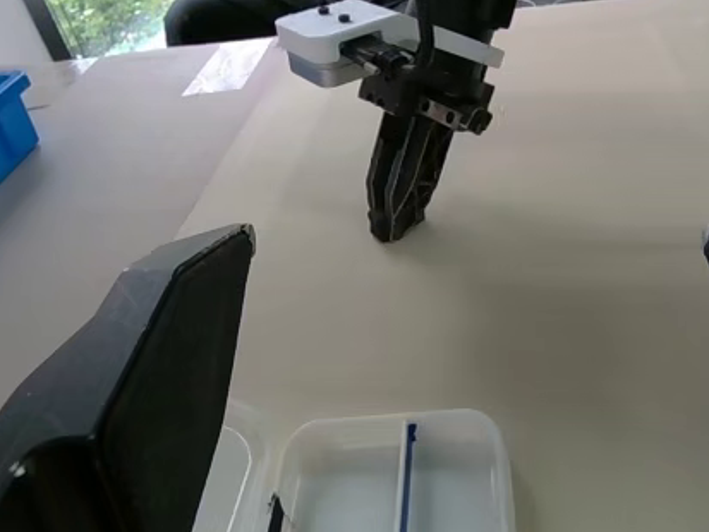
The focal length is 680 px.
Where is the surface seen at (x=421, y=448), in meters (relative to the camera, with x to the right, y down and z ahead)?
(0.027, 0.072, 0.272)

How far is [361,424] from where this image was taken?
0.936 feet

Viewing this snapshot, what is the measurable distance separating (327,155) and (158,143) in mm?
158

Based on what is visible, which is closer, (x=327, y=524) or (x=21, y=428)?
(x=21, y=428)

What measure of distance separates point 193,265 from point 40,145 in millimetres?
583

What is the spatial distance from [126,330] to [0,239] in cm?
47.0

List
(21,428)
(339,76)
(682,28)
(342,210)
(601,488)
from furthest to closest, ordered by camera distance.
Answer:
(682,28)
(342,210)
(339,76)
(601,488)
(21,428)

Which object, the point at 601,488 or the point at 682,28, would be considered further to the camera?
the point at 682,28

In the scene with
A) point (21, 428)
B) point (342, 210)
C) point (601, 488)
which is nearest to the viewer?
point (21, 428)

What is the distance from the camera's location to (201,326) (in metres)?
0.084

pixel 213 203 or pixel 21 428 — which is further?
pixel 213 203

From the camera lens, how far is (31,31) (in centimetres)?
123.8

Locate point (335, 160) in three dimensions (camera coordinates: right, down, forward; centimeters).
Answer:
(-1.3, -7.4, 46.9)

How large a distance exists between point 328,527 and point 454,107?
19.3 centimetres

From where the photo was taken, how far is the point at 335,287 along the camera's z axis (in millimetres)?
366

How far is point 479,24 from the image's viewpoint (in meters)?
0.317

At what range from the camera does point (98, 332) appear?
0.073 meters

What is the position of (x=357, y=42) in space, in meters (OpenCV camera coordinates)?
(0.001, -0.107, 0.318)

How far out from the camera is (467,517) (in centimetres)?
24.6

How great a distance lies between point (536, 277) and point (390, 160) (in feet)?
0.319

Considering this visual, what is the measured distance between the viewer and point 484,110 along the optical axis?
1.086 ft

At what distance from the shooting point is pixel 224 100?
597mm

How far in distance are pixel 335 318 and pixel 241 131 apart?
0.247 meters
